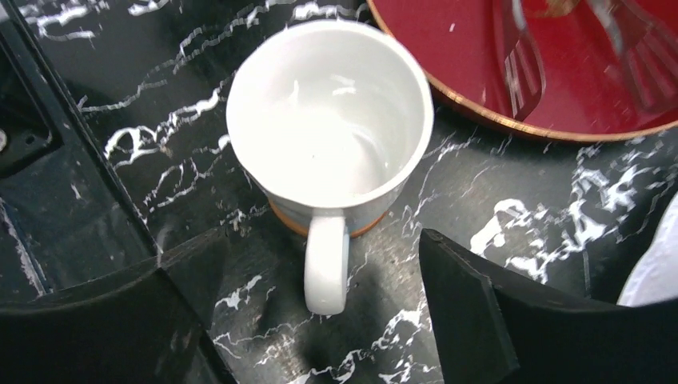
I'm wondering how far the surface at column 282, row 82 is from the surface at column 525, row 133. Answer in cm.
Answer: It comes to 16.1 cm.
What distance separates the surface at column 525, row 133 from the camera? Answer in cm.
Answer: The camera is 22.6 cm from the surface at column 525, row 133.
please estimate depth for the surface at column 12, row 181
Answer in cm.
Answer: Close to 23.9 cm.
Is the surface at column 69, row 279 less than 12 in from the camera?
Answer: yes
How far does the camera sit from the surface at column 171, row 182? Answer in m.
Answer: Approximately 0.238 m.
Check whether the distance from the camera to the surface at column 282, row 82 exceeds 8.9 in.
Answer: no
